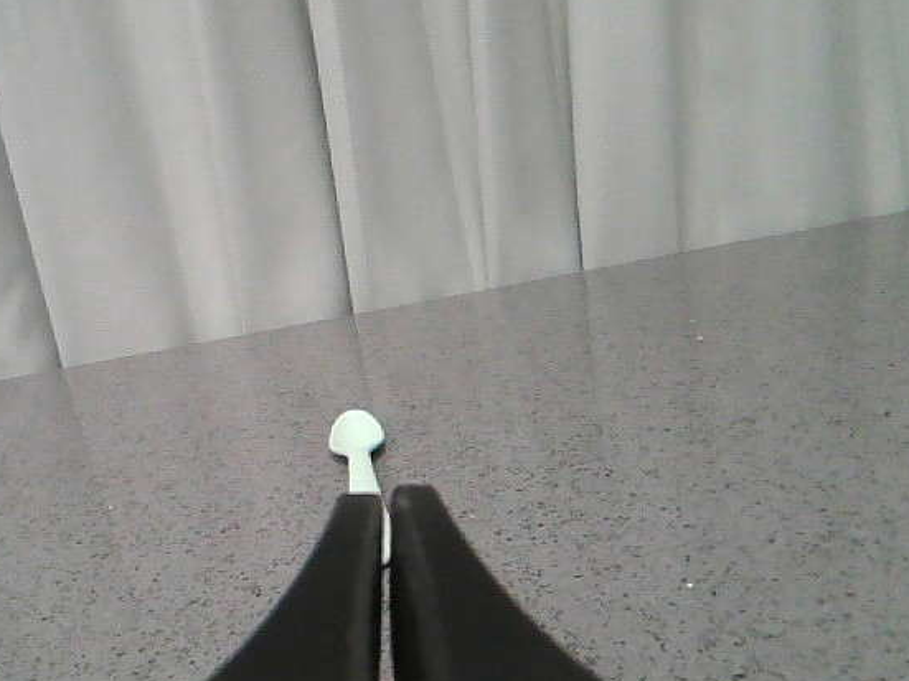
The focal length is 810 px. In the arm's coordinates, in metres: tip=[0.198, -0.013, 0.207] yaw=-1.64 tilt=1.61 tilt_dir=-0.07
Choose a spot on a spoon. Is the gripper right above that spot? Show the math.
Spoon: pixel (355, 436)
Going straight down, the gripper lands: below the image
Gap right in the image ~ -0.029 m
Gap up in the image ~ 0.326 m
Image right, in the arm's axes = (cos(yaw), sin(yaw)) = (cos(-1.64), sin(-1.64)) = (-0.069, -0.998)
Image up, in the arm's axes = (-sin(yaw), cos(yaw)) = (0.998, -0.069)
Move = gap right * image right + gap up * image up = -0.029 * (-0.069, -0.998) + 0.326 * (0.998, -0.069) = (0.327, 0.006) m
Goal = tip + move = (0.198, -0.013) + (0.327, 0.006) = (0.525, -0.007) m
Length of the move = sqrt(0.327**2 + 0.006**2) = 0.327 m
Lined up (within 0.02 m)? 0.327 >= 0.02, so no
